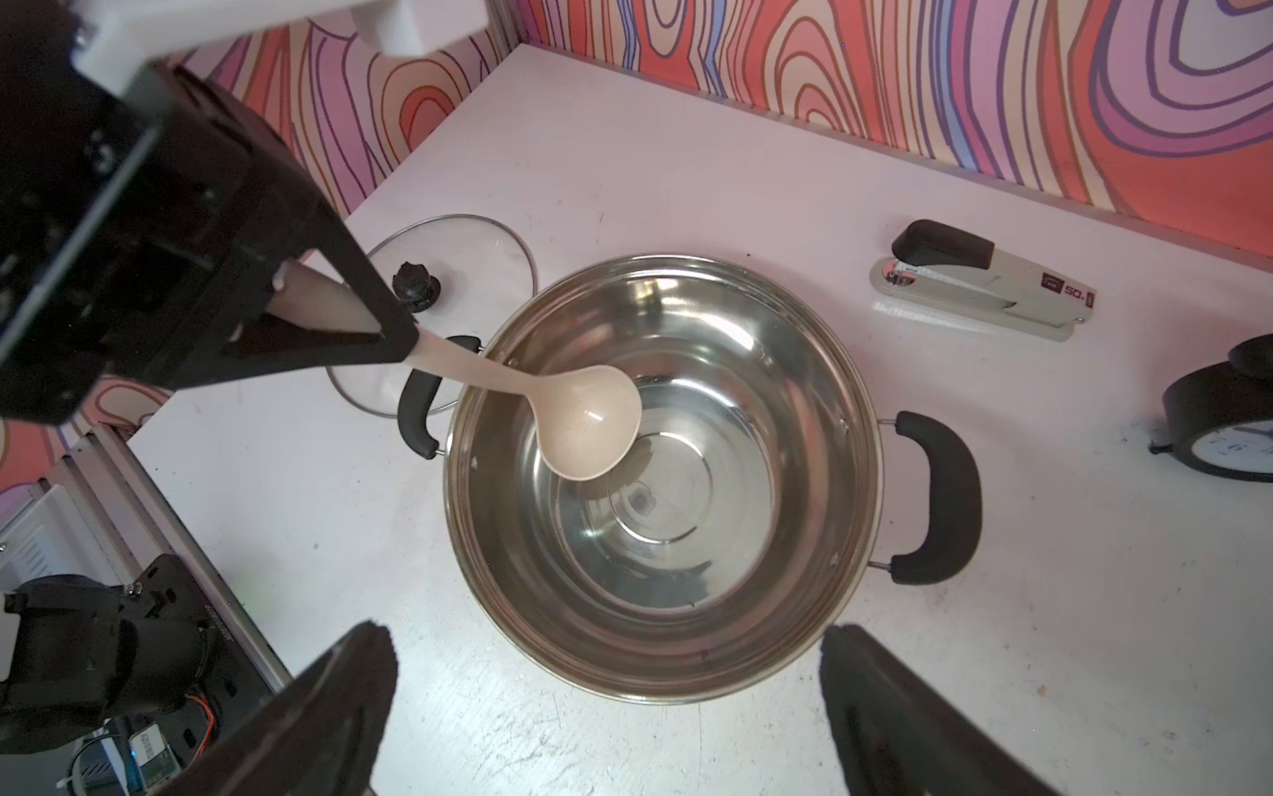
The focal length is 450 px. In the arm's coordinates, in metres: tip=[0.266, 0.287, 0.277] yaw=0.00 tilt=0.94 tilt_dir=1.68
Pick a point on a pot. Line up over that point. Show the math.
Pot: at (665, 578)
Spot straight below the gripper: (662, 644)
Gap right in the image ≈ 0.000 m
Gap up in the image ≈ 0.042 m
Image right, in the arm's axes = (cos(yaw), sin(yaw)) = (cos(0.00), sin(0.00)) = (1.000, 0.000)
Image up, in the arm's axes = (-sin(yaw), cos(yaw)) = (0.000, 1.000)
Move = gap right × image right + gap up × image up = 0.000 × (1.000, 0.000) + 0.042 × (0.000, 1.000) = (0.000, 0.042) m
Goal = tip + move = (0.266, 0.287) + (0.000, 0.042) = (0.266, 0.329) m
Distance to move = √(0.000² + 0.042²) = 0.042 m
Already lined up (within 0.02 m)? 0.042 ≥ 0.02, so no
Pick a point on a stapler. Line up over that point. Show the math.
Stapler: at (948, 272)
Spot straight below the gripper: (662, 644)
Gap right in the image ≈ 0.246 m
Gap up in the image ≈ 0.256 m
Image right, in the arm's axes = (cos(yaw), sin(yaw)) = (cos(0.00), sin(0.00)) = (1.000, 0.000)
Image up, in the arm's axes = (-sin(yaw), cos(yaw)) = (0.000, 1.000)
Move = gap right × image right + gap up × image up = 0.246 × (1.000, 0.000) + 0.256 × (0.000, 1.000) = (0.246, 0.256) m
Goal = tip + move = (0.266, 0.287) + (0.246, 0.256) = (0.512, 0.543) m
Distance to move = √(0.246² + 0.256²) = 0.355 m
Already lined up (within 0.02 m)? 0.355 ≥ 0.02, so no
